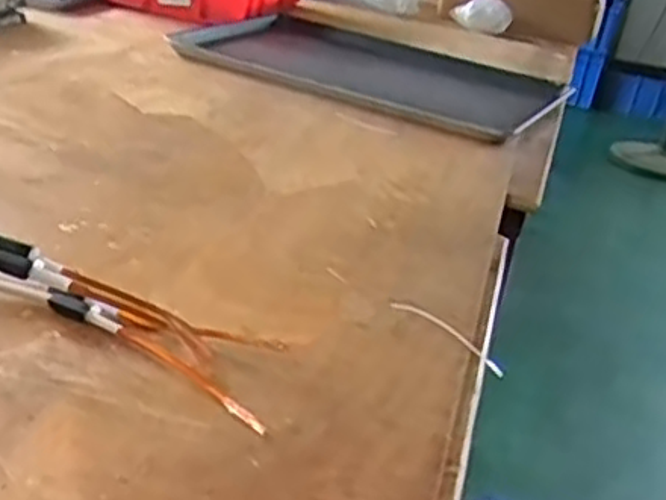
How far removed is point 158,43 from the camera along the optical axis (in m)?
1.384

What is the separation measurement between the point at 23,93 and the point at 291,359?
646 mm

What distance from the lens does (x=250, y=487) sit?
0.530 meters

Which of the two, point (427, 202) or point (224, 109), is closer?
point (427, 202)

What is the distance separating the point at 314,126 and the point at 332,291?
458 mm

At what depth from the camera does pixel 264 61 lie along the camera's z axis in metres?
1.437

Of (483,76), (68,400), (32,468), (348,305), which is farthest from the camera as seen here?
(483,76)

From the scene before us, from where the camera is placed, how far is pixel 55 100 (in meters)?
1.086

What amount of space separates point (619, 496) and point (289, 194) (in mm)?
1146

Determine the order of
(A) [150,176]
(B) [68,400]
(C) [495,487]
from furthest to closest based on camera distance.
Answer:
1. (C) [495,487]
2. (A) [150,176]
3. (B) [68,400]

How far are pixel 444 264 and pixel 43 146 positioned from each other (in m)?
0.461

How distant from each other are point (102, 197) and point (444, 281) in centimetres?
34.5

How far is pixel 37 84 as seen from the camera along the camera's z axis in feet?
3.722

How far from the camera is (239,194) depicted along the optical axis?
3.039 ft

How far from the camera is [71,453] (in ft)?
1.736

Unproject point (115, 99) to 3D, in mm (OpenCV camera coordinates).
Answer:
(-284, -197, 1137)

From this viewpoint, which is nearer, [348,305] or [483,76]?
[348,305]

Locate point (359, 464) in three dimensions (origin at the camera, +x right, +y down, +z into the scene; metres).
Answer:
(0.017, 0.135, 0.563)

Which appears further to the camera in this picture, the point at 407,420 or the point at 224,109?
the point at 224,109

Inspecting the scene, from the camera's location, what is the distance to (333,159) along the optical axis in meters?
1.050

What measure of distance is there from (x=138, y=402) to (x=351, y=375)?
6.23 inches

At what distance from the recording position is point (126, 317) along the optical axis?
0.651m

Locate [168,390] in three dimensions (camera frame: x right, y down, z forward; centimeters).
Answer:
(-11.2, 9.6, 59.8)
